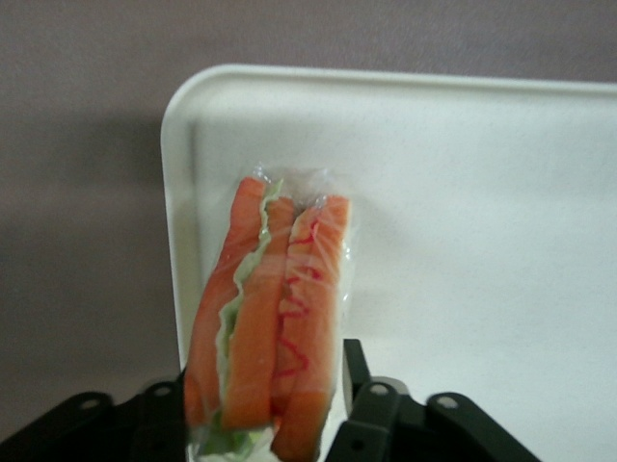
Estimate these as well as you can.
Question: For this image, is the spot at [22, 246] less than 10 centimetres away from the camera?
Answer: nope

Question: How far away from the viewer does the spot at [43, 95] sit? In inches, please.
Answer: approximately 6.8 inches

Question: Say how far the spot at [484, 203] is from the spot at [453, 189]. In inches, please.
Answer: approximately 0.7 inches

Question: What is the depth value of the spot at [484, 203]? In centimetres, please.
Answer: approximately 18.6 centimetres

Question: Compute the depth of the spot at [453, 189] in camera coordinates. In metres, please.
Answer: approximately 0.184 metres

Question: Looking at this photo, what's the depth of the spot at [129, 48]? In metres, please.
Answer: approximately 0.165 metres

